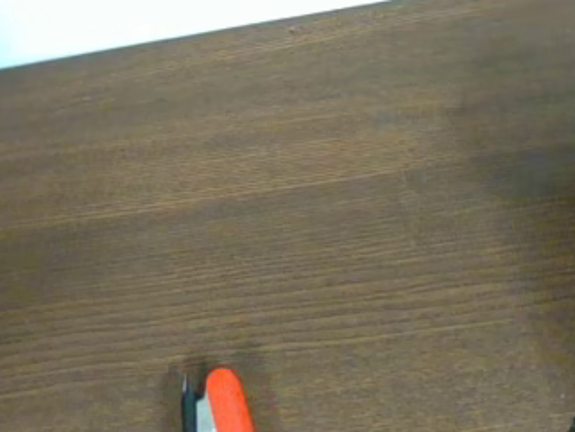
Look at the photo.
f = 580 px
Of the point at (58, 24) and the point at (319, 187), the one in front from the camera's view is the point at (319, 187).
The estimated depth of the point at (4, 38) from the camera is 431 mm.
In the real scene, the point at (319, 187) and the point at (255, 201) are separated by 42 mm, point to point.
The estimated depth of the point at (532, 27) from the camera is 415 mm.
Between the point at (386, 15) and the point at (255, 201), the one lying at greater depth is the point at (386, 15).
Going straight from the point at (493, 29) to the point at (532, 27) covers 27 mm.
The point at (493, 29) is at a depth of 418 mm.
